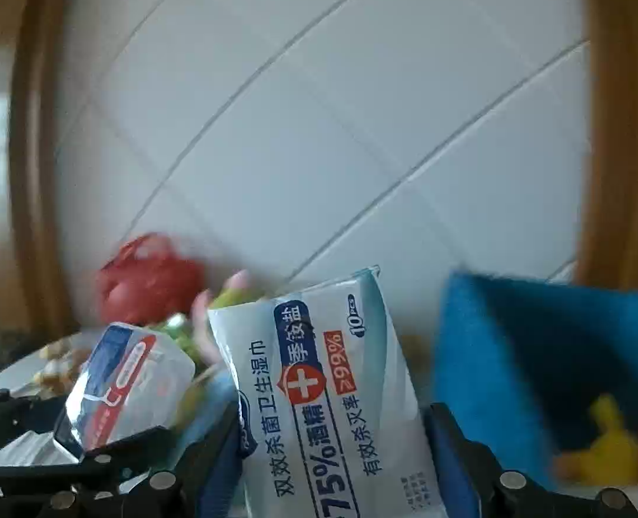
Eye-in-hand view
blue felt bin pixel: (611, 383)
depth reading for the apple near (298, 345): Not in the image
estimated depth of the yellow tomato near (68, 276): Not visible
